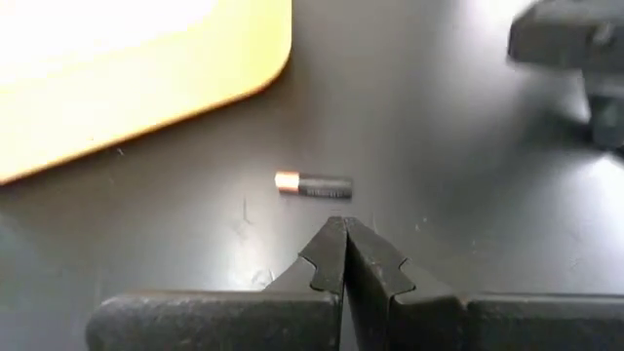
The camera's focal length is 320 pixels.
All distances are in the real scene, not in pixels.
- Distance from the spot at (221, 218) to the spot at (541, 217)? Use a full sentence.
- A straight line from the spot at (541, 217) to the spot at (221, 218) would be 7.4in long.
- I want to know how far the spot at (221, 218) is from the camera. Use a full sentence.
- From the viewpoint of this photo, the spot at (221, 218) is 7.5in away.
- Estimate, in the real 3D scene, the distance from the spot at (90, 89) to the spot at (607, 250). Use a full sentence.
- The distance separating the spot at (90, 89) and the spot at (607, 250) is roughly 11.1in.
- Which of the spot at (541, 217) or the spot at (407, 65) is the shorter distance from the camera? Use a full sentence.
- When the spot at (541, 217) and the spot at (407, 65) are compared by distance to the camera, the closer is the spot at (541, 217).
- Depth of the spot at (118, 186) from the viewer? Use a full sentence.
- From where the picture was taken, the spot at (118, 186) is about 8.0in away.
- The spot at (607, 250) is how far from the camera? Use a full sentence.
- The spot at (607, 250) lies at roughly 6.7in from the camera.
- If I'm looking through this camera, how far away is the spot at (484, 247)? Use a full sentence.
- Seen from the camera, the spot at (484, 247) lies at a depth of 6.9in.
